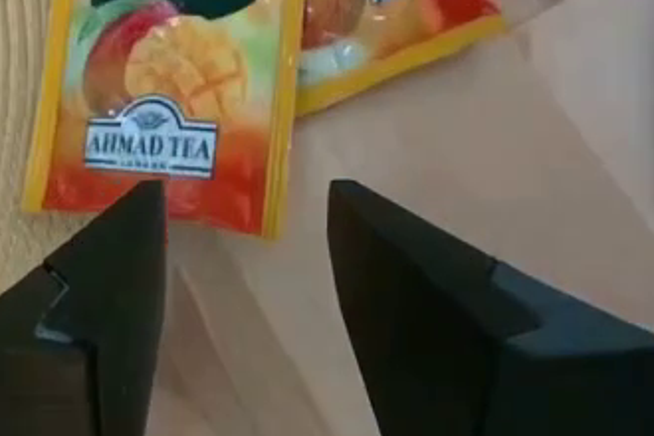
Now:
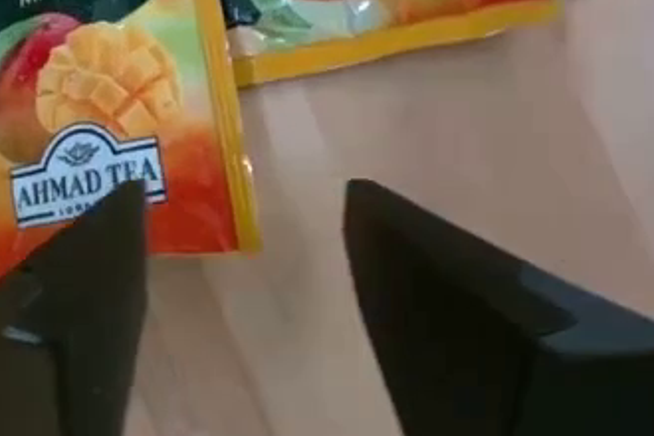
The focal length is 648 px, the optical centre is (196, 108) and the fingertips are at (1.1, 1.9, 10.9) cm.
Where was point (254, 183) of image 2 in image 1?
[285, 190]
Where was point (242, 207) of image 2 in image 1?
[272, 204]
